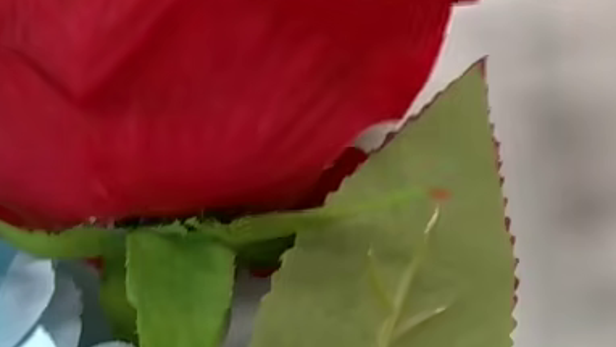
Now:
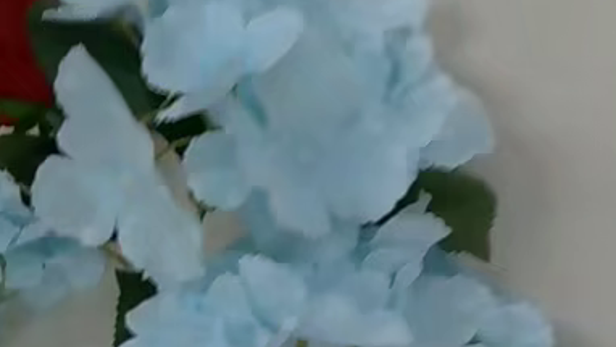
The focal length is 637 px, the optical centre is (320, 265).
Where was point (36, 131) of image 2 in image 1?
out of view
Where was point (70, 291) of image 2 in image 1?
out of view
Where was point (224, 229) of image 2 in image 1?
out of view
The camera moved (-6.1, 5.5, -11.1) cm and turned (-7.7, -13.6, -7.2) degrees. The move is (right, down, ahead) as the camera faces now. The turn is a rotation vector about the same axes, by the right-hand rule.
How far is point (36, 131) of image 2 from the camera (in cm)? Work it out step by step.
Same point in image 1: out of view, so can't triangulate
Estimated depth ≈ 33.7 cm
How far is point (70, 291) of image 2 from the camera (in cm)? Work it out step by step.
Same point in image 1: out of view, so can't triangulate
Estimated depth ≈ 35.1 cm
